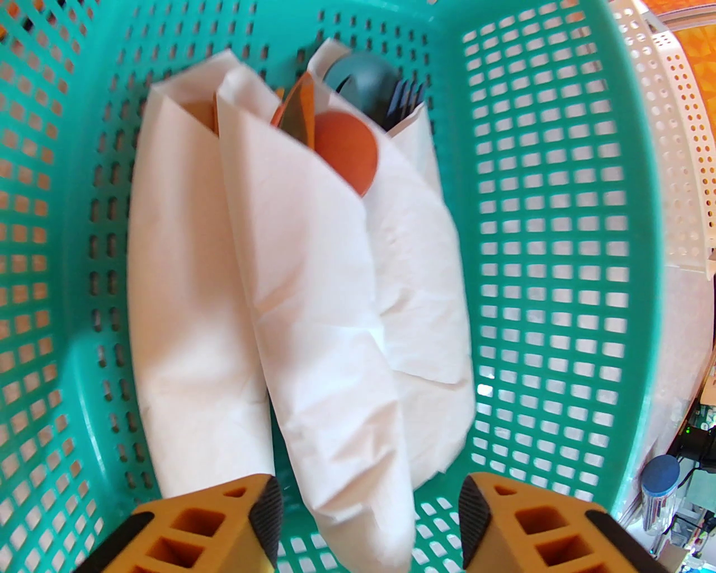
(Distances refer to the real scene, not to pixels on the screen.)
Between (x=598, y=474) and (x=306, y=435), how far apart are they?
0.136 metres

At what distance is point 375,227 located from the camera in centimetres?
14.0

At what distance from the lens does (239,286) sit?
0.126 meters

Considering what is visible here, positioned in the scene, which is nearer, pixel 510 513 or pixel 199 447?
pixel 510 513

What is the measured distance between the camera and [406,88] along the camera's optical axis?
151mm

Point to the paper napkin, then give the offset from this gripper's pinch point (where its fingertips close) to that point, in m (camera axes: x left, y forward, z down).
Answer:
(313,280), offset (0.009, 0.021, -0.051)

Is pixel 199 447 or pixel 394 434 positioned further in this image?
pixel 394 434

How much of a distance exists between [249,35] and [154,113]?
6.8cm

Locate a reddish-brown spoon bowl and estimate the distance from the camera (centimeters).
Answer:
(346, 148), 13.0 centimeters

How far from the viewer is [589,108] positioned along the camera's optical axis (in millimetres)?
125

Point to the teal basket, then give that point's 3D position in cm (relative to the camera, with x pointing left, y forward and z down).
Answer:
(559, 224), at (-8.9, 14.9, -3.3)

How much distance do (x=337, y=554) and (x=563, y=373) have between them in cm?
13.2

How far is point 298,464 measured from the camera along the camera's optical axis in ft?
0.422

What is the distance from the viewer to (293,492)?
16.2 cm

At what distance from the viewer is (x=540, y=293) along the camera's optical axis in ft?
0.525

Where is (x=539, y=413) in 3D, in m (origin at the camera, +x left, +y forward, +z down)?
(-0.087, 0.161, 0.056)

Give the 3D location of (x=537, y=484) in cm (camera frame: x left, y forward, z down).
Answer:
(-9.2, 16.1, 9.7)

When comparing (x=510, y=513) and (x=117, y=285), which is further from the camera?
(x=117, y=285)

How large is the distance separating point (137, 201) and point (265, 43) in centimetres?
9.8

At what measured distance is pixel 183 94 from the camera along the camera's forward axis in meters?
0.124
